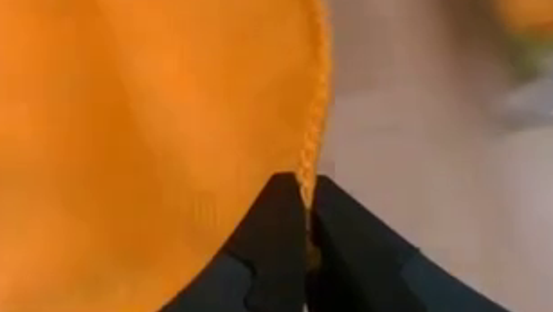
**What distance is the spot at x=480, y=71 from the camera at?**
Roughly 0.290 meters

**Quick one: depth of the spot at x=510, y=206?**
Roughly 0.283 meters

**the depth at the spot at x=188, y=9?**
Roughly 0.200 meters

